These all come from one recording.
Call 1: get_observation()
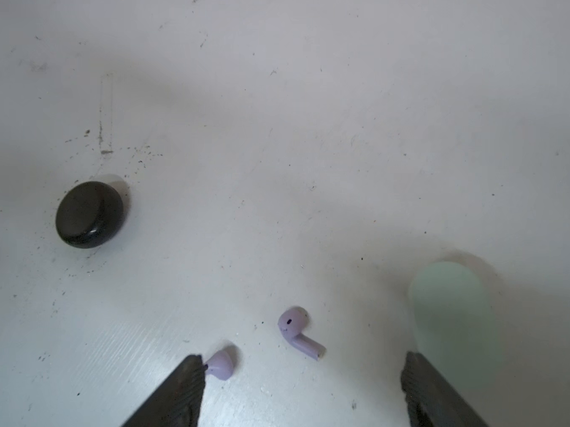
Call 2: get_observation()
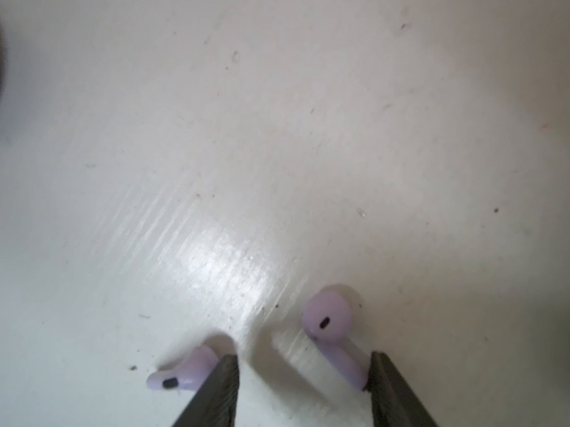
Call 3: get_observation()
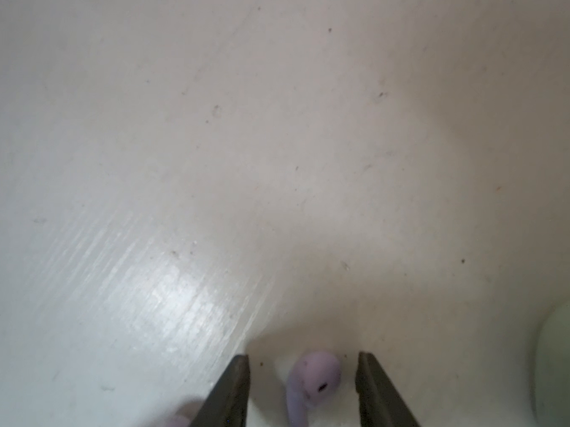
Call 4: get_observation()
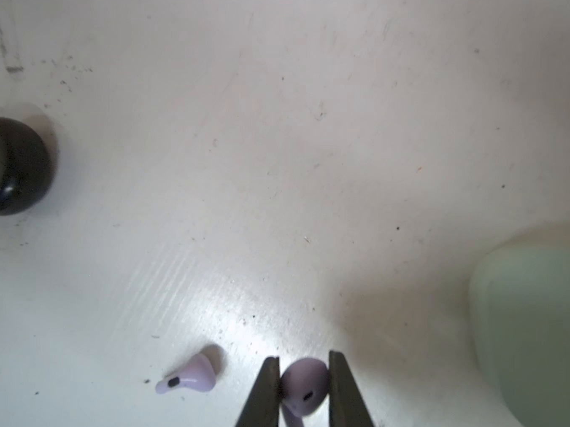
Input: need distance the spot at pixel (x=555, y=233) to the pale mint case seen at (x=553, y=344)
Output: ~4.4 cm
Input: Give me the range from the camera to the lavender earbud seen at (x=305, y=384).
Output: ~8.8 cm
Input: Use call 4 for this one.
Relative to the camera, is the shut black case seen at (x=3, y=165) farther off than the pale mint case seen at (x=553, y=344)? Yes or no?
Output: yes
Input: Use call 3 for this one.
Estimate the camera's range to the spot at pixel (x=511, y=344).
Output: ~9.5 cm
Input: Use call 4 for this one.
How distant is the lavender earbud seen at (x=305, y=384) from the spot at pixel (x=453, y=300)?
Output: ~7.1 cm
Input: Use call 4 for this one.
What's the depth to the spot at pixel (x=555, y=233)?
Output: ~10.6 cm
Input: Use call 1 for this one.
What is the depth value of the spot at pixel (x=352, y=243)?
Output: ~19.2 cm
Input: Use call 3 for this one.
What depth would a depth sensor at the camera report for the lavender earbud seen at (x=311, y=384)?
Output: ~9.4 cm
